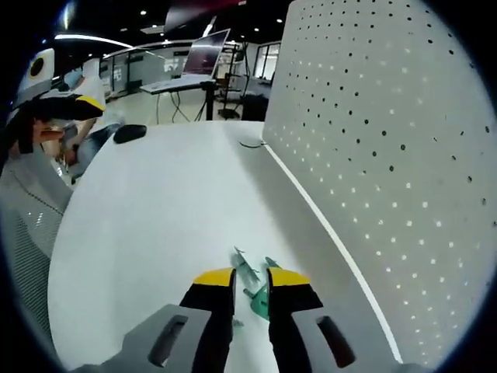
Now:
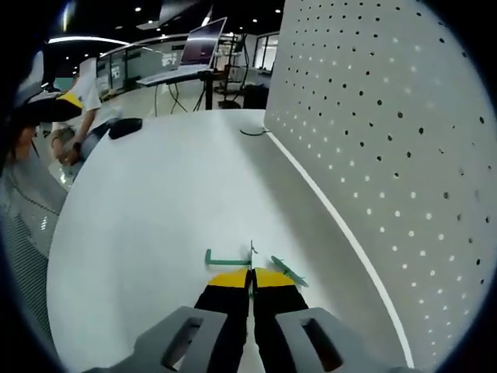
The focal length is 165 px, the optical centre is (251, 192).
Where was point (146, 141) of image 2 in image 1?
[149, 147]
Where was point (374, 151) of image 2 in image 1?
[361, 166]
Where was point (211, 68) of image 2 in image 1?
[213, 79]
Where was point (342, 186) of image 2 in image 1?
[332, 198]
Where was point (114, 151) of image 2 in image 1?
[119, 155]
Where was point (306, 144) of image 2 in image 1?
[300, 158]
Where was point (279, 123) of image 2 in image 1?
[276, 137]
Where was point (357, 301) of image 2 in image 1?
[345, 303]
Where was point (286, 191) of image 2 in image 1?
[280, 201]
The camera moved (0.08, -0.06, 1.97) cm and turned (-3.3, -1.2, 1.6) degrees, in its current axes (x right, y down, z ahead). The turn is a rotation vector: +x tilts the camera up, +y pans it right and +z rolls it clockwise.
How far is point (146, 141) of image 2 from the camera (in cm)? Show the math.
Match in image 1: (149, 147)
Lens distortion: too large to triangulate
Depth ≈ 28.2 cm
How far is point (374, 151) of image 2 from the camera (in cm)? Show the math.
Match in image 1: (361, 166)
Lens distortion: too large to triangulate
Depth ≈ 12.7 cm
